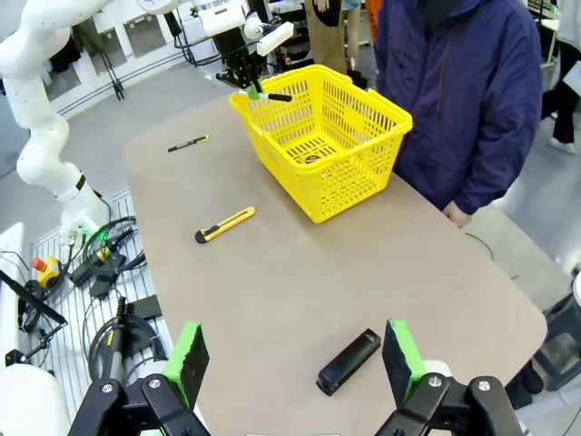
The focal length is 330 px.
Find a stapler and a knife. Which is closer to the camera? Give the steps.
Stapler: pixel (349, 361), depth ≈ 45.5 cm
Knife: pixel (224, 224), depth ≈ 70.6 cm
Depths: 45.5 < 70.6
Closer to the camera: stapler
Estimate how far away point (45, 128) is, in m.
0.687
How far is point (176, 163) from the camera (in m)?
0.899
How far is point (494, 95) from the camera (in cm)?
52.7
